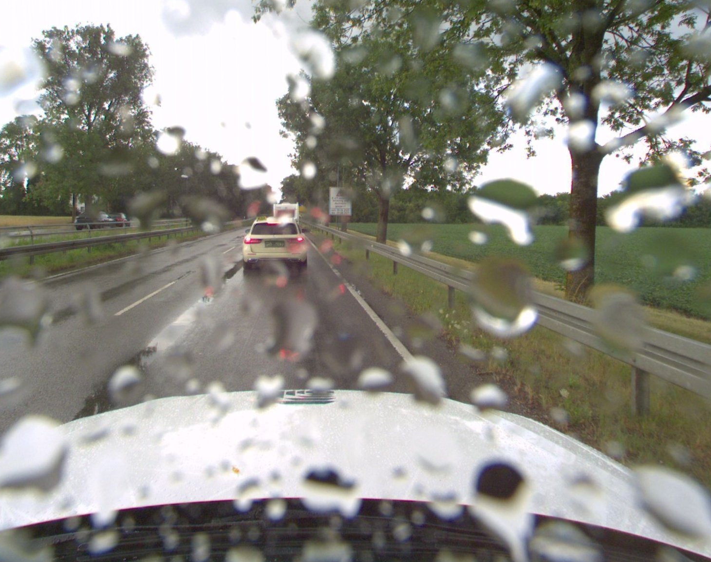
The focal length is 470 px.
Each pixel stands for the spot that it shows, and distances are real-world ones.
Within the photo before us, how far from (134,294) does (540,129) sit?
466 inches

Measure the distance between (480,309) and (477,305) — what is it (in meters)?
0.34

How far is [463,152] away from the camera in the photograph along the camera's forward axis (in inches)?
1017

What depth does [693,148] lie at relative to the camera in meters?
12.6

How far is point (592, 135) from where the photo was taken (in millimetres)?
9436

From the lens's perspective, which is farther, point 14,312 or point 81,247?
point 81,247

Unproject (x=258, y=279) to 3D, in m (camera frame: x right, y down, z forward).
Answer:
(-2.62, -0.04, 12.17)

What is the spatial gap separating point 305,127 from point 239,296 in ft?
62.7

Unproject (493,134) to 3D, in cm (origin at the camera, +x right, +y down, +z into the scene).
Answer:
(438, -476, 1564)

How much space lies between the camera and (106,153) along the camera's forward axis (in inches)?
1842

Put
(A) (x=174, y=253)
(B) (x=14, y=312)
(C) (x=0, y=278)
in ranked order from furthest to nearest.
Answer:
(A) (x=174, y=253), (C) (x=0, y=278), (B) (x=14, y=312)

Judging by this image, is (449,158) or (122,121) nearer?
(449,158)

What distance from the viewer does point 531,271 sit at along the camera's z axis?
24.1 metres

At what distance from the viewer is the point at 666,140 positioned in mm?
12103

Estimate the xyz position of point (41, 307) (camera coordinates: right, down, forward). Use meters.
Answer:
(-5.46, 0.48, 7.61)

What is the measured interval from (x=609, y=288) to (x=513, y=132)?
7667 millimetres

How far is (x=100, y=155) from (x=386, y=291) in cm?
5201

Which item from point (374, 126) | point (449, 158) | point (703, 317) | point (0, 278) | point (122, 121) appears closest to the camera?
point (0, 278)

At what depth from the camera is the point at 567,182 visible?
10040 mm

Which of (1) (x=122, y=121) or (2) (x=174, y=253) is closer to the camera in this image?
(2) (x=174, y=253)

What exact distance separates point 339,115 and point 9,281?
1737cm

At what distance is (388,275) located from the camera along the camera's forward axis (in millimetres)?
11014

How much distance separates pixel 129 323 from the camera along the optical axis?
656cm
